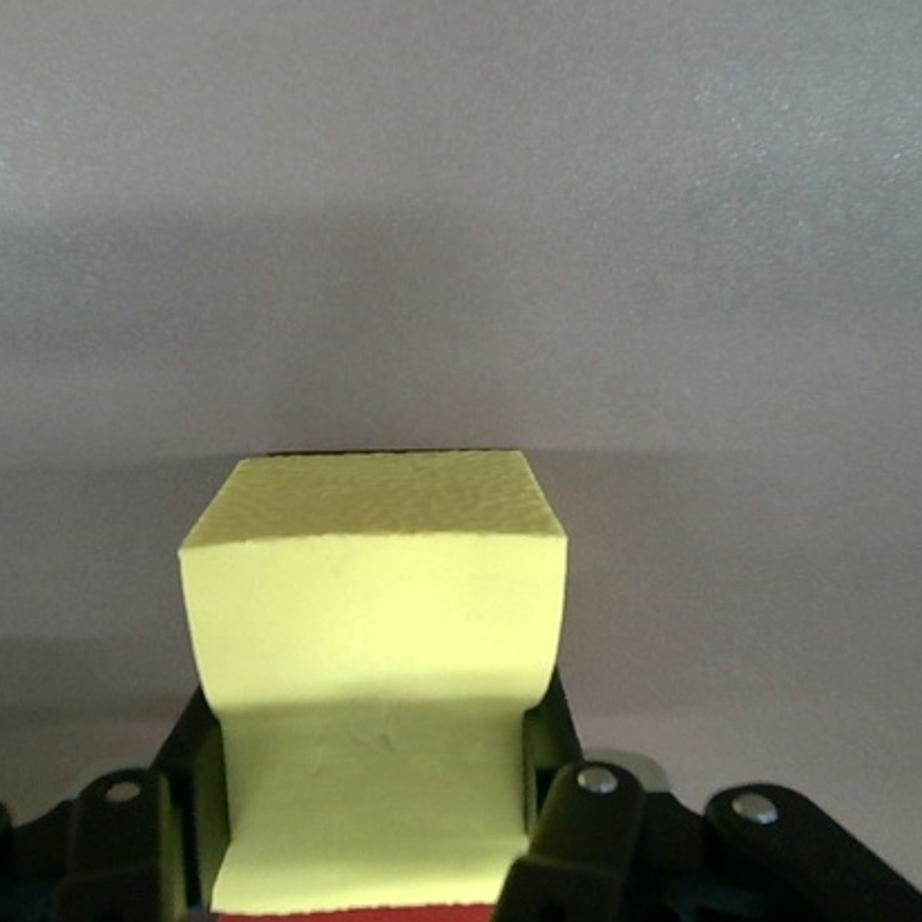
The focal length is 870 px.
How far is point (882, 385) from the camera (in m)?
0.184
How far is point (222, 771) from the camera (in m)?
0.136
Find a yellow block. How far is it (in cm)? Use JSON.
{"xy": [376, 592], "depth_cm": 13.0}
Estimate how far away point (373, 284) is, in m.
0.184
